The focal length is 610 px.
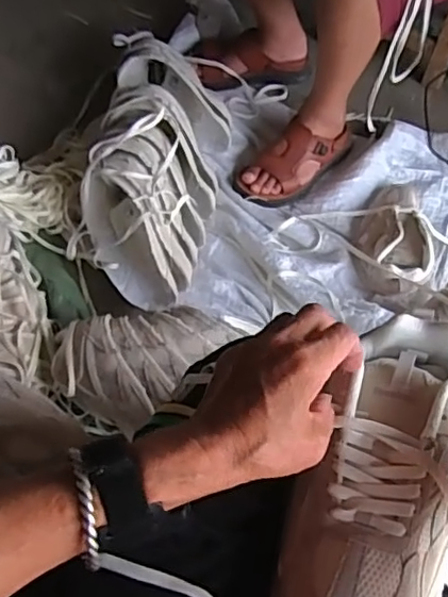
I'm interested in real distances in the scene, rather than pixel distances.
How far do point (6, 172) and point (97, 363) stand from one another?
50.1cm

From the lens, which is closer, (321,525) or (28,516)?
(28,516)

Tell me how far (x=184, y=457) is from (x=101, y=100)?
1247mm

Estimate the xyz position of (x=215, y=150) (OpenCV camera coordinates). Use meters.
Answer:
(-0.014, -0.313, 1.315)

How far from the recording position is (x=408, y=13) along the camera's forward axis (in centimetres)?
97.1

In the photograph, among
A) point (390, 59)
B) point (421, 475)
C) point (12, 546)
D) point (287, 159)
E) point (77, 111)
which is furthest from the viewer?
point (77, 111)

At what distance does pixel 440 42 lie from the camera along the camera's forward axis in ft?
4.372

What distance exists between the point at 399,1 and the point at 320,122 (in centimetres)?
29.9

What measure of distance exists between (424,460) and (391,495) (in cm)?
3.2

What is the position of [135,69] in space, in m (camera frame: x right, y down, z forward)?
(-0.178, -0.472, 1.308)

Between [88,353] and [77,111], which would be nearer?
[88,353]

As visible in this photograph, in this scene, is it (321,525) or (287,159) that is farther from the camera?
(287,159)

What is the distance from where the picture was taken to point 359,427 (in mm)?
398

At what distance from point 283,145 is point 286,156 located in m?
0.027

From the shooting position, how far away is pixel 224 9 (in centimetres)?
150.0

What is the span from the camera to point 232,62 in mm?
1407

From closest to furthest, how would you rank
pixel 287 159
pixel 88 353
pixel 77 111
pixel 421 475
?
pixel 421 475, pixel 88 353, pixel 287 159, pixel 77 111

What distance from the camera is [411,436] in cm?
39.3

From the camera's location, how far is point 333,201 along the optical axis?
4.069ft

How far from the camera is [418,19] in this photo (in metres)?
1.024

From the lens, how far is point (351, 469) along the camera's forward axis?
15.45 inches

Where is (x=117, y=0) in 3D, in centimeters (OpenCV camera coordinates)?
(-27.8, -79.9, 171.0)

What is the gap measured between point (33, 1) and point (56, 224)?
849 millimetres
